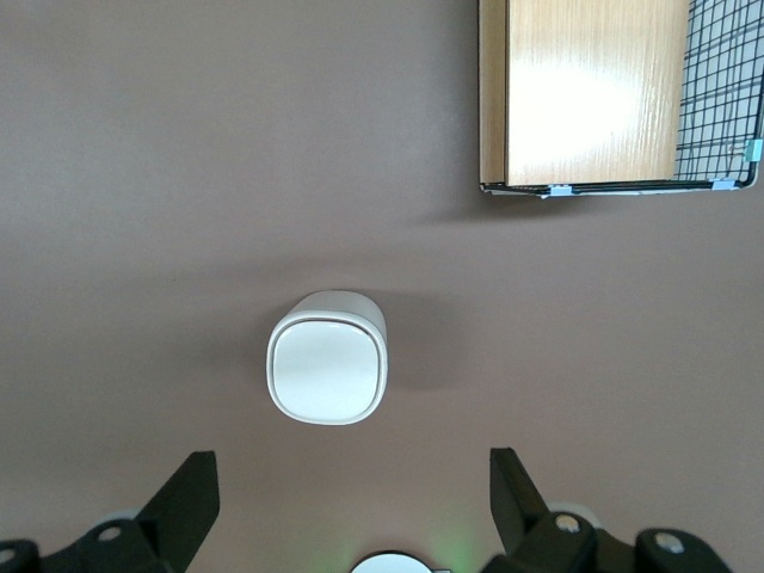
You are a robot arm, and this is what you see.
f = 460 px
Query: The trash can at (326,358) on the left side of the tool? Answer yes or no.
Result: yes
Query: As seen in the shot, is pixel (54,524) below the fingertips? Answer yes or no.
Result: yes
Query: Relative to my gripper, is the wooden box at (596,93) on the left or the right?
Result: right
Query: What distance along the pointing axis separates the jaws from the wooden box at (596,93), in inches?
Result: around 11.9 inches
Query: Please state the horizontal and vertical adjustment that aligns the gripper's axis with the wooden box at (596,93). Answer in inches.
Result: right by 8.0 inches, up by 7.8 inches
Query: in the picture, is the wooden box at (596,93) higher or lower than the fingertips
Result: higher
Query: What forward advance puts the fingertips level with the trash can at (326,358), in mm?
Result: around 341 millimeters
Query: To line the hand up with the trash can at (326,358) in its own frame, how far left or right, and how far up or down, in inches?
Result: left by 2.3 inches, down by 2.7 inches
